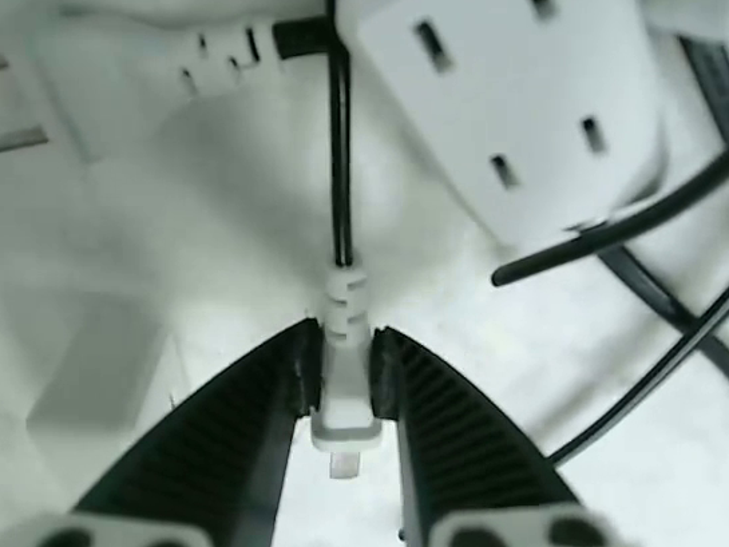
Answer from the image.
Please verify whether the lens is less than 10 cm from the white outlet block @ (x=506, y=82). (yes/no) yes
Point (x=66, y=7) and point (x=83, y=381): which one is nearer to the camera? point (x=66, y=7)
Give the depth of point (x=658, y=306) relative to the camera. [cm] 11.6 cm
